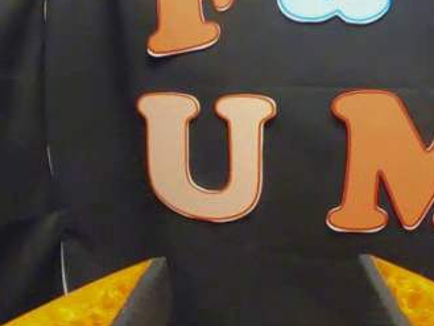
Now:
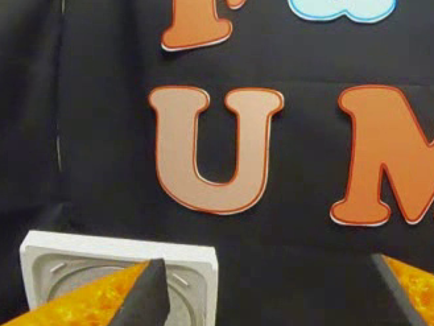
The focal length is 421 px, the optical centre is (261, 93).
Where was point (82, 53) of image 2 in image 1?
[68, 59]
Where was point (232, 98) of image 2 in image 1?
[223, 105]
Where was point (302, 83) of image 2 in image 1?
[295, 88]
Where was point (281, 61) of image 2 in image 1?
[272, 65]
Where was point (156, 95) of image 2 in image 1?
[145, 102]
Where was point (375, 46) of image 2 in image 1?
[369, 48]
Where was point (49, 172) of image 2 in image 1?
[42, 180]
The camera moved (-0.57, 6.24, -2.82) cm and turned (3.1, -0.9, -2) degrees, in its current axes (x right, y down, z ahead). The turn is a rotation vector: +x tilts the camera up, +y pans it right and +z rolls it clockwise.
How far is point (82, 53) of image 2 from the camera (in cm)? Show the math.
In image 1: (68, 59)
Lens distortion: too large to triangulate
Depth ~ 109.7 cm
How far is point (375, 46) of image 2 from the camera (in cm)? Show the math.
In image 1: (369, 48)
Lens distortion: too large to triangulate
Depth ~ 85.2 cm
